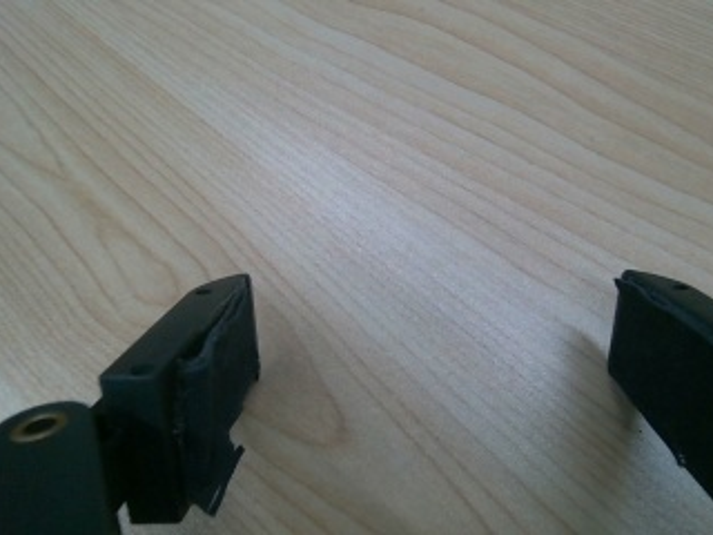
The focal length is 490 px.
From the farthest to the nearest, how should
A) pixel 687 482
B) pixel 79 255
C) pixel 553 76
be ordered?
pixel 553 76
pixel 79 255
pixel 687 482

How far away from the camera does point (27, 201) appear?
0.132 meters

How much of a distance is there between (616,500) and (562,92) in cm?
11.2

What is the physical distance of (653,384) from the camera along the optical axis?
0.245 feet

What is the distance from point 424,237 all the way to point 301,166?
4.0cm

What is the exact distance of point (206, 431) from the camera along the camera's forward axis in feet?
0.223

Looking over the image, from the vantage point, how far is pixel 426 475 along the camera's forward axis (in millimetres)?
94

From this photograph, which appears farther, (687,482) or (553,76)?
(553,76)

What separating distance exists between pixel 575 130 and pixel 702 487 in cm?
10.0

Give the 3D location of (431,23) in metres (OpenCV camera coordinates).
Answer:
(0.025, -0.082, 0.160)

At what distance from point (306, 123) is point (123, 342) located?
0.075 meters

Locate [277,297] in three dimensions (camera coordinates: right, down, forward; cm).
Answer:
(-1.8, 0.7, 11.4)

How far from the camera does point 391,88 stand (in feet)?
0.478

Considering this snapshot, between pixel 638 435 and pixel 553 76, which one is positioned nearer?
pixel 638 435

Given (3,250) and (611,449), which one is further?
(3,250)

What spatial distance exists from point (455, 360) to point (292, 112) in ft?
0.281

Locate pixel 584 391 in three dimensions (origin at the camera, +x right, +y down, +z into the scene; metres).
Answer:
(0.049, 0.026, 0.099)

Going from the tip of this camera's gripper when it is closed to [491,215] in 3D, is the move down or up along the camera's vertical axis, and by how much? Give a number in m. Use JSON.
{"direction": "up", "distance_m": 0.020}

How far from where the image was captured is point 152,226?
0.414ft

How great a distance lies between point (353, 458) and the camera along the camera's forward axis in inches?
3.82

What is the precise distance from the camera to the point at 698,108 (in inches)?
5.32

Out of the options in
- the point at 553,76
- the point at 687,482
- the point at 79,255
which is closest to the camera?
the point at 687,482

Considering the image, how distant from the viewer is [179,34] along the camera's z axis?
16.3 centimetres

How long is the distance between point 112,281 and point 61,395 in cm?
2.7

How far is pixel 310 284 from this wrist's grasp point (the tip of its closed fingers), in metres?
0.028

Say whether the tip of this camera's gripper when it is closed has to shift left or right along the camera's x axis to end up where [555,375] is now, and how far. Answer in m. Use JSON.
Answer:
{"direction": "right", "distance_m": 0.026}

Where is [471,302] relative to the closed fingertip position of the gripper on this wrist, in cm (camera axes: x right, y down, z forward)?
(0.9, 0.2, -0.1)
